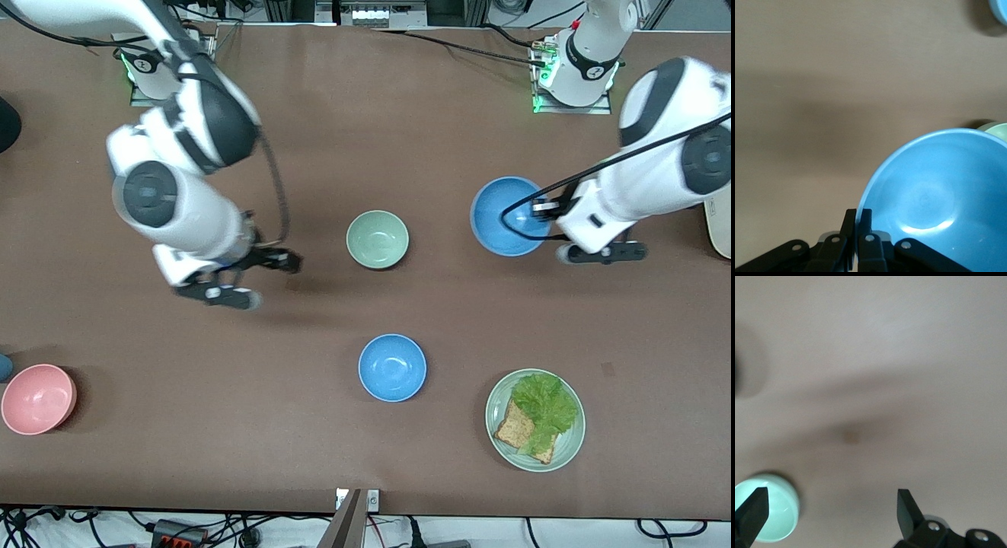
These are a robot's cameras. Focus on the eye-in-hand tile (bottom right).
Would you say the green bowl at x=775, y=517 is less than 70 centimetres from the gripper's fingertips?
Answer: yes
